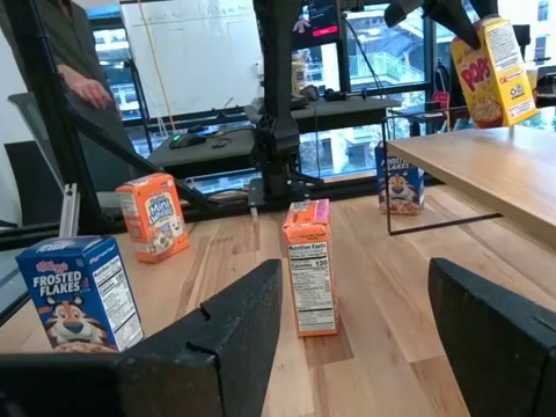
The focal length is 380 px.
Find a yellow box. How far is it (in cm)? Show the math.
Position in the image: (491, 67)
Opposite edges: (476, 22), (508, 124)
Span in pixels = sqrt((508 - 476)^2 + (124 - 22)^2) = 107 px
Physical span: about 12.9 cm
Depth = focal length * physical span / span in pixels = 380 * 12.9 / 107 = 45.8 cm
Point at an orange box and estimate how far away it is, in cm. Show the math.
Position in the image: (148, 196)
Opposite edges: (142, 178), (164, 257)
Span in pixels = sqrt((164 - 142)^2 + (257 - 178)^2) = 82 px
Physical span: about 12.8 cm
Depth = focal length * physical span / span in pixels = 380 * 12.8 / 82 = 59.3 cm
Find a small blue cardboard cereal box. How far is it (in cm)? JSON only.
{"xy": [71, 266], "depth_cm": 33.4}
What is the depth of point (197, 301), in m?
0.466
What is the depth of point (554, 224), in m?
0.229
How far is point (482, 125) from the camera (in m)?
0.512
